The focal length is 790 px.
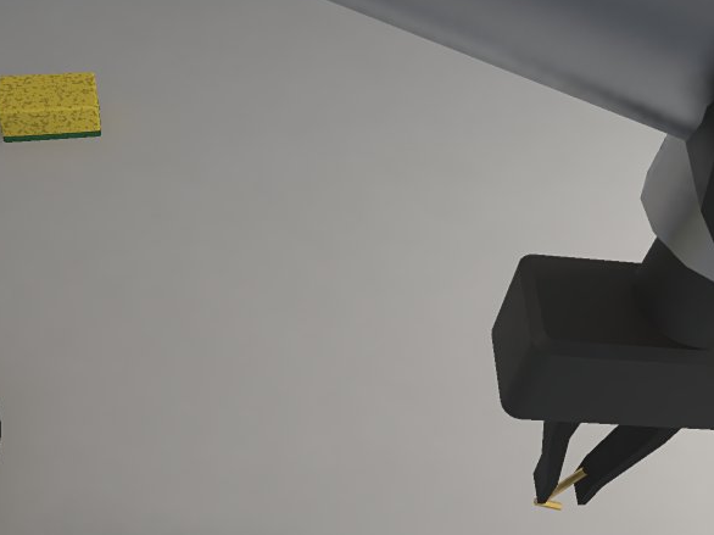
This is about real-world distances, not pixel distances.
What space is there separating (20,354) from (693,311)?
0.497 metres

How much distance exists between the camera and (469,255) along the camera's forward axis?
73.2cm

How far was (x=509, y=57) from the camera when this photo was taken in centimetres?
22.1

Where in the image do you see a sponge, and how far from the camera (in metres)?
(48, 106), 0.743 metres

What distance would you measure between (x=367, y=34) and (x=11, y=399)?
588mm

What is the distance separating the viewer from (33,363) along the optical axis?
606mm

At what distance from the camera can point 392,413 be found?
61.2cm

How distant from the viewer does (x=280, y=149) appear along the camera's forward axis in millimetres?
798

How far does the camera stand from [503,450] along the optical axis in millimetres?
602

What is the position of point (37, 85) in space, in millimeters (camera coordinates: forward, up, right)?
(760, 172, -302)

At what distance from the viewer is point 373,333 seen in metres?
0.661

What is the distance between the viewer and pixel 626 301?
0.330 meters

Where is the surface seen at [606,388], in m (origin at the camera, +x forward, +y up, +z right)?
(0.330, -0.051, 0.106)
